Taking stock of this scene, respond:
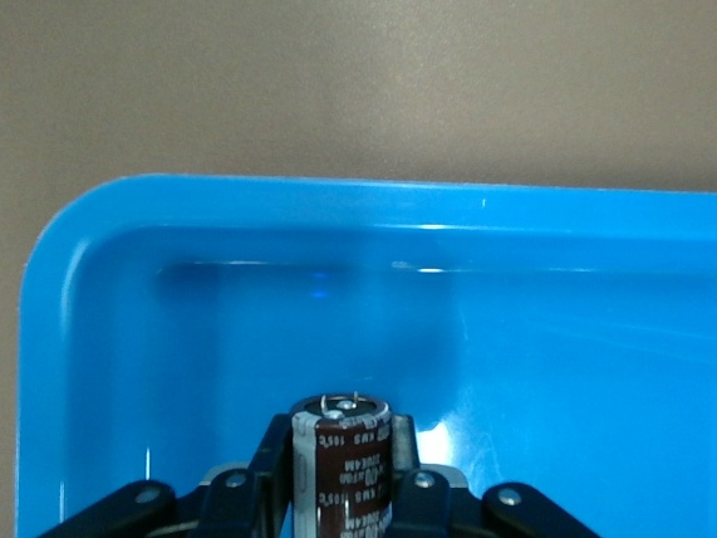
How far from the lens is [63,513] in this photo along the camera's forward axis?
0.14m

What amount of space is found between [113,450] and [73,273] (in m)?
0.06

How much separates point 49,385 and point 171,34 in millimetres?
118

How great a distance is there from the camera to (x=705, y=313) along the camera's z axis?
0.17 meters

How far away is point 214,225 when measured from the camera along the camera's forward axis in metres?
0.13

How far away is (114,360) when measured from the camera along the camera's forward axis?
0.500 feet

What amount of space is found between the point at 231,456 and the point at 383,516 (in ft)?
0.19

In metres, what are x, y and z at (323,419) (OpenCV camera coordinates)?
(-0.010, 0.041, 0.134)

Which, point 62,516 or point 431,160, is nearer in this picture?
point 62,516

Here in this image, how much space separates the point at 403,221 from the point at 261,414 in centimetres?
8.2

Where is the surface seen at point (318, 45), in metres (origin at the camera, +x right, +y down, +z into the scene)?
(-0.014, -0.077, 0.169)

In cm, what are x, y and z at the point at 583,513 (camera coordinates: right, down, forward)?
(8.1, 8.8, 17.0)

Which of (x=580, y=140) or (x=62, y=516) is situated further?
(x=580, y=140)

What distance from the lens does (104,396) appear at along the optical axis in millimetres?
150

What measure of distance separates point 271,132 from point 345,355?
0.262ft

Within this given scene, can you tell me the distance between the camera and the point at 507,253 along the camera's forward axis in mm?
153

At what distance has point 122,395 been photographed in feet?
0.51

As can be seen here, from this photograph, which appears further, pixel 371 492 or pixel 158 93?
pixel 158 93

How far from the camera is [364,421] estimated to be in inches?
5.20

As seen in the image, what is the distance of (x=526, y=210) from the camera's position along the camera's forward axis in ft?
0.45

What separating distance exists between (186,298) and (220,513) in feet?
0.26
